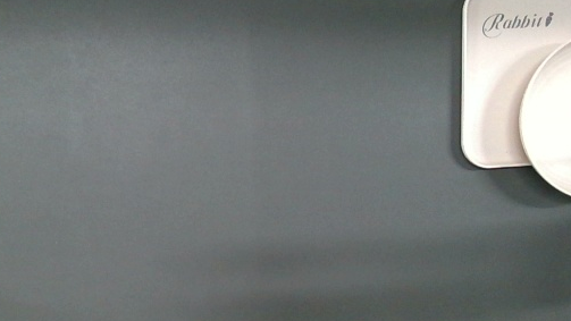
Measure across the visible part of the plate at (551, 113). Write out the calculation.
True span: about 15.4 cm
Edge pixels: (550, 56), (550, 183)
Span in the image = 183 - 56 = 127 px
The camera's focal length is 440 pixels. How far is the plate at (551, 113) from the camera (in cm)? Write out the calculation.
Depth = focal length * true span / span in the image = 440 * 15.4 / 127 = 53.4 cm
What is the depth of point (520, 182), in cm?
55.3
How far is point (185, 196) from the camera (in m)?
0.536
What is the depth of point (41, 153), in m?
0.521
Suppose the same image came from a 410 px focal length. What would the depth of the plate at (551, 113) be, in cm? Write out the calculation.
Depth = focal length * true span / span in the image = 410 * 15.4 / 127 = 49.7 cm
